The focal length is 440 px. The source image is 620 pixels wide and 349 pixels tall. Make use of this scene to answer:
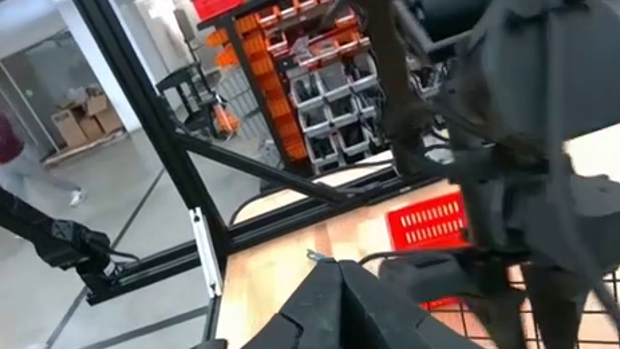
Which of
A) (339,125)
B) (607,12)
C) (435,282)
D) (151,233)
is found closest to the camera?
(607,12)

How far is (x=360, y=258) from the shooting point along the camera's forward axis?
0.603m

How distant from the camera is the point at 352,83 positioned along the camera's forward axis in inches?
90.16

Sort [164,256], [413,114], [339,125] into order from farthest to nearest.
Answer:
[339,125], [164,256], [413,114]

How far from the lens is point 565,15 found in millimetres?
196

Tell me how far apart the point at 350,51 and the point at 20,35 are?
14.051 ft

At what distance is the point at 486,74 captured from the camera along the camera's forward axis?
0.202 meters

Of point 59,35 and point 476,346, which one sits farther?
point 59,35

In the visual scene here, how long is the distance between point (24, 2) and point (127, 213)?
2.883m

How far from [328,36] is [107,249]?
1.869 metres

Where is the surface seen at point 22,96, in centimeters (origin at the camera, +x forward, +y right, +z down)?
(491.3, -333.6, -89.8)

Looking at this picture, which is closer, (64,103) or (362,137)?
(362,137)

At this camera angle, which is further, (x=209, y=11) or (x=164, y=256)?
(x=209, y=11)

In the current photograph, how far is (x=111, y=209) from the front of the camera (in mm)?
3772

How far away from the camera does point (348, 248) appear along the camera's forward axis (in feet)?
2.126

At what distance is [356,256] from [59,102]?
5427mm

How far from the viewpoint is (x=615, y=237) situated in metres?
0.211

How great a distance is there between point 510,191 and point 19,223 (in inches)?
27.63

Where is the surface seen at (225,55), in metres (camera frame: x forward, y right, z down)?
(2.651, -0.513, -0.717)

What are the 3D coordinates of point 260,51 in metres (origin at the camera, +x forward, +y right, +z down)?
(2.472, -0.281, -0.687)

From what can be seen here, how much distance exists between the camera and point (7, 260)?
3.651 meters

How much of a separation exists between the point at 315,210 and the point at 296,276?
15.7 cm

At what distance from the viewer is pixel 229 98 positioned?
280.1 centimetres
